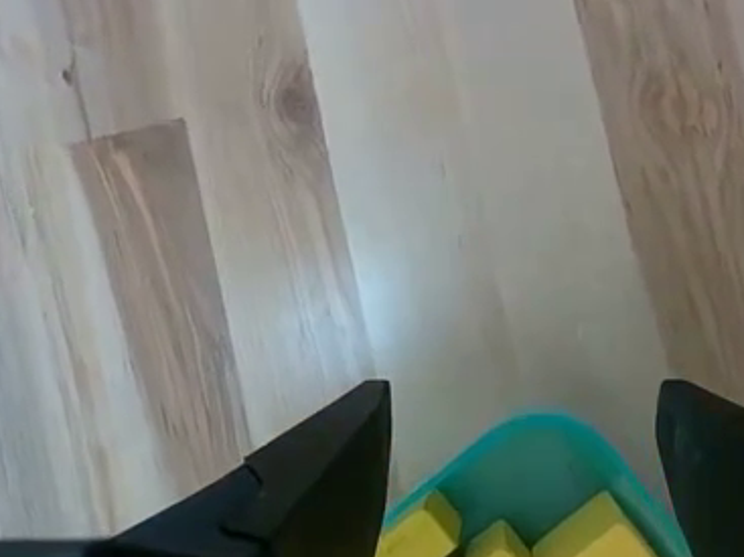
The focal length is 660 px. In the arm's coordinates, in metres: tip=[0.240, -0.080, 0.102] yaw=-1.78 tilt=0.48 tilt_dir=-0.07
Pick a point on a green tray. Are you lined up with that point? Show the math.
Green tray: pixel (522, 458)
Going straight down, the gripper lands at: (524, 400)
Error right in the picture ~ 0.000 m
Error up in the picture ~ -0.018 m
Picture right, in the arm's axes = (cos(yaw), sin(yaw)) = (cos(-1.78), sin(-1.78)) = (-0.208, -0.978)
Picture up, in the arm's axes = (-sin(yaw), cos(yaw)) = (0.978, -0.208)
Move = error right * picture right + error up * picture up = 0.000 * (-0.208, -0.978) + (-0.018) * (0.978, -0.208) = (-0.018, 0.004) m
Target = tip + move = (0.240, -0.080) + (-0.018, 0.004) = (0.222, -0.076) m
Length of the move = sqrt((-0.018)**2 + 0.004**2) = 0.018 m
Lined up (within 0.02 m)? 0.018 < 0.02, so yes
